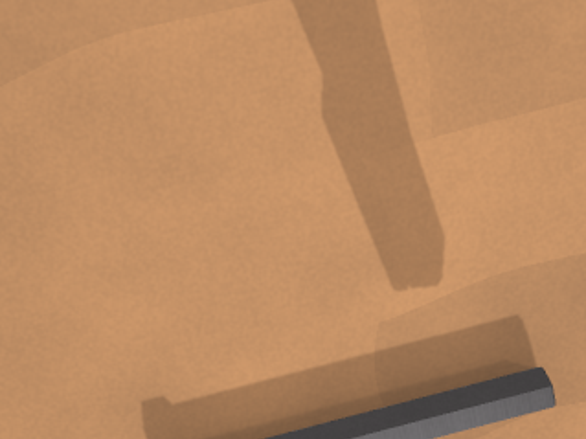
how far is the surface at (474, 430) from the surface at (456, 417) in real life roughly 0.4 inches
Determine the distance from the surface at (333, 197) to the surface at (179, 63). roughly 1.2 inches
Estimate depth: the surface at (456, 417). roughly 4.5 inches
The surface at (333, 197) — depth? roughly 4.4 inches
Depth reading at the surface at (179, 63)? roughly 4.1 inches
